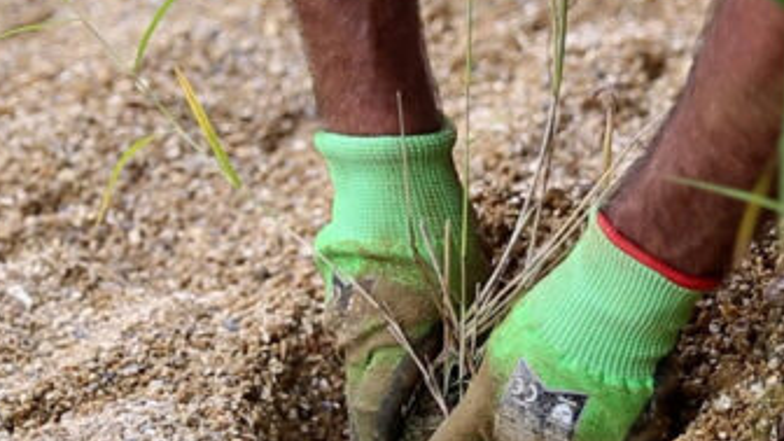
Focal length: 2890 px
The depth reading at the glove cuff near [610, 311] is 1.6 m.
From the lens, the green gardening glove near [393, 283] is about 1.7 m away.
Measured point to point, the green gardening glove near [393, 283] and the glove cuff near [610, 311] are 0.2 m apart.
